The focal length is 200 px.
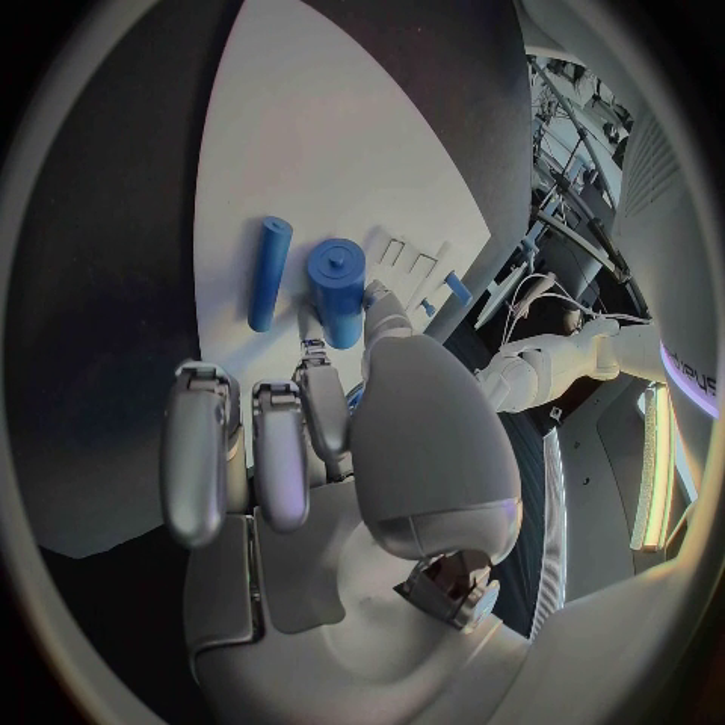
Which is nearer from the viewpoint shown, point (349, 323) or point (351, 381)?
point (349, 323)

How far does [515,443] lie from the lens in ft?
5.156

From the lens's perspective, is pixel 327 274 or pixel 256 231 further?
pixel 327 274

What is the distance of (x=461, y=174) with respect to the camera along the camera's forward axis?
13.8cm

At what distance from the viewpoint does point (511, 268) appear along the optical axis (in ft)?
4.005

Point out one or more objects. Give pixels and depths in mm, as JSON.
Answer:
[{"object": "thinner blue rod", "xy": [268, 271], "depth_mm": 82}, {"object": "stubby blue cylinder", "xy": [337, 286], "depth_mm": 103}]

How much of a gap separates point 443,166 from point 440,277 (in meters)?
0.134

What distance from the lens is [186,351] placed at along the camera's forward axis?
0.313 feet

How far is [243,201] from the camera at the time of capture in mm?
68

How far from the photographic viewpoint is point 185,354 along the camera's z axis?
9.6 centimetres

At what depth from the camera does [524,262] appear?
1.076 m

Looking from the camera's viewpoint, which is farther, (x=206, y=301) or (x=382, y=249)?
(x=382, y=249)

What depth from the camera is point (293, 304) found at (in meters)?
0.130

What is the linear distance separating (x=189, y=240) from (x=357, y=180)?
0.286ft

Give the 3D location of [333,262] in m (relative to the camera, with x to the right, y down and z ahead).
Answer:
(-0.013, -0.043, 0.103)

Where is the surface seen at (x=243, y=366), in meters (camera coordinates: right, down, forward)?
(-0.082, 0.003, 0.135)

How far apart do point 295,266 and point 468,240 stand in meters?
0.251

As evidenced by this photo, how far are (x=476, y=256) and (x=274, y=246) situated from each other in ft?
1.140
